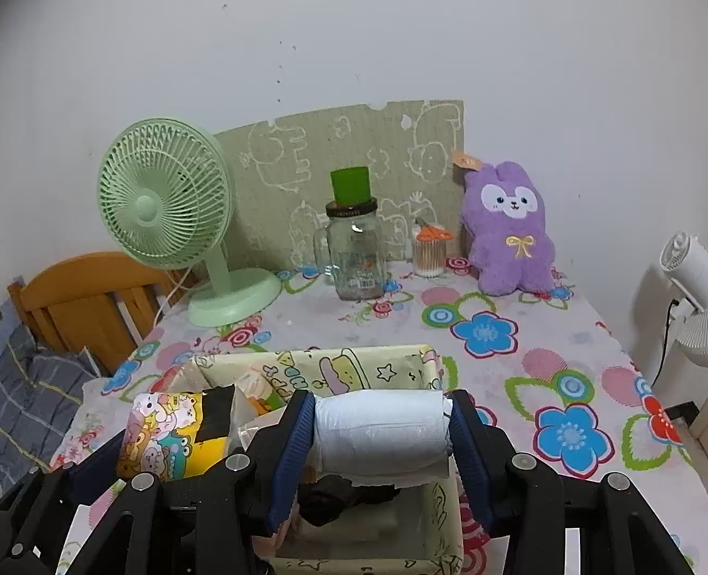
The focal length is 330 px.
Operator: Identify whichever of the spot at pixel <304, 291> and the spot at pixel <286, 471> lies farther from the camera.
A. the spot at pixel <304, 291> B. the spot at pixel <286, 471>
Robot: A.
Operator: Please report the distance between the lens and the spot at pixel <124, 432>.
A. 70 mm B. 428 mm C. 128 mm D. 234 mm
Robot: C.
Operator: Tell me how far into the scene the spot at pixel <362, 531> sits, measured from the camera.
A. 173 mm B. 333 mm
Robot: A.
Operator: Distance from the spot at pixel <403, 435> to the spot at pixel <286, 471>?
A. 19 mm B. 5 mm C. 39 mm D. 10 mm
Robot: C.
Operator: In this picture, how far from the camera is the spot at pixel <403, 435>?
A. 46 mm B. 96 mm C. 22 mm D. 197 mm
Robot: B.
